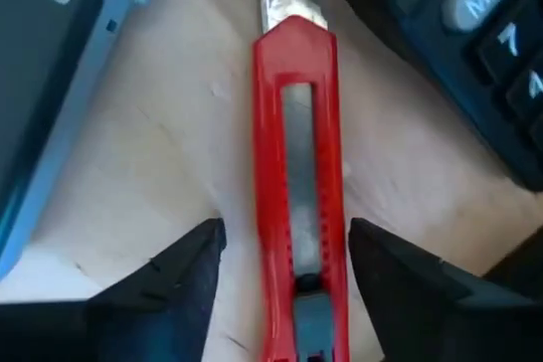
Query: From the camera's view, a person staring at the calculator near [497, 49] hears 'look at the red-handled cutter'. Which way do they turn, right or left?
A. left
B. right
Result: A
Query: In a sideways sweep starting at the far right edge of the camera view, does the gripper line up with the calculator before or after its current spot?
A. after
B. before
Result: B
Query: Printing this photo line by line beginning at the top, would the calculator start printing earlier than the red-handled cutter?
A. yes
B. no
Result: A
